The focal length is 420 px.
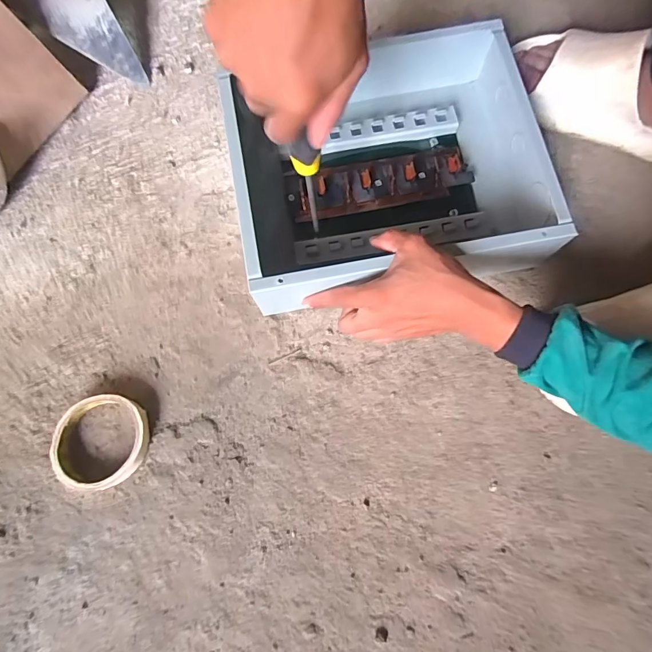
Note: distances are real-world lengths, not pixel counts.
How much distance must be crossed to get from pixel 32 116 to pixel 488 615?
70.0 cm

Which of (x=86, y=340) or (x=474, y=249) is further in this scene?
(x=86, y=340)

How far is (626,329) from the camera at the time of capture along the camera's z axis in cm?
37.4

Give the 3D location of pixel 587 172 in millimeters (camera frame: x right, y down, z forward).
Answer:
(304, -179, 485)

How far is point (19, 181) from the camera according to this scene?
485 mm

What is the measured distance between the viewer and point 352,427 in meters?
0.416

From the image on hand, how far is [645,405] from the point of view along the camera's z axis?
29.3 centimetres

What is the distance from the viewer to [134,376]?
433 millimetres

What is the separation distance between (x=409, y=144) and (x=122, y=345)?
395mm

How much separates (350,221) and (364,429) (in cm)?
22.4

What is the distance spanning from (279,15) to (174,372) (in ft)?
1.098

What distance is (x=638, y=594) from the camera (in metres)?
0.382

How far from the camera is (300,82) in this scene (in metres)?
0.224

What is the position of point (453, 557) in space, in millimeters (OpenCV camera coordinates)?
(120, 217, 390)

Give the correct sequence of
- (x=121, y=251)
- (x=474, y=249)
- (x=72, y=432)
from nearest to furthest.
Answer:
(x=474, y=249), (x=72, y=432), (x=121, y=251)

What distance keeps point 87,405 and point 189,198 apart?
0.249 metres

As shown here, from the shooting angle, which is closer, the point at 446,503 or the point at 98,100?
the point at 446,503

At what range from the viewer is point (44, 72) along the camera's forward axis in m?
0.462

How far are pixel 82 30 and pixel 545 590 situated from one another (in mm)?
756

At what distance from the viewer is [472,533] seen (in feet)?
1.294

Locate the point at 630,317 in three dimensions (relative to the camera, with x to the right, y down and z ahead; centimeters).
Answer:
(27.6, -0.8, 37.7)

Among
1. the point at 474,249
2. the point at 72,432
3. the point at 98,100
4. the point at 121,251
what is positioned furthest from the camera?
the point at 98,100

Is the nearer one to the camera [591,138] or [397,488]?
[397,488]
